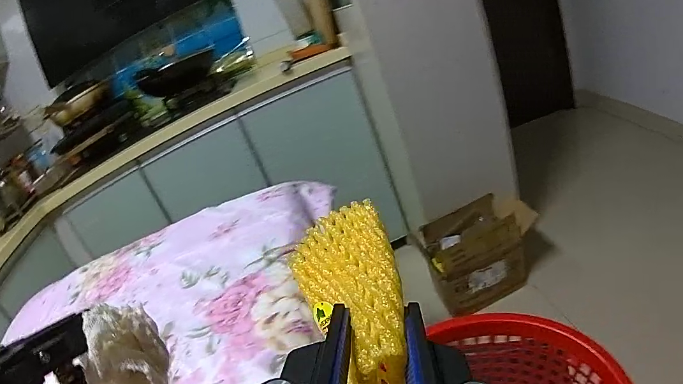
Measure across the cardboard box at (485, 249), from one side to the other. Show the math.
Real span ~ 29.6 cm
Opposite edges: (464, 206), (507, 293)
Span in pixels = sqrt((507 - 464)**2 + (293 - 206)**2) = 97 px
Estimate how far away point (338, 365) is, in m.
0.090
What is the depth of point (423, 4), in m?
0.848
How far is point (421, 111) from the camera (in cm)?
98.0
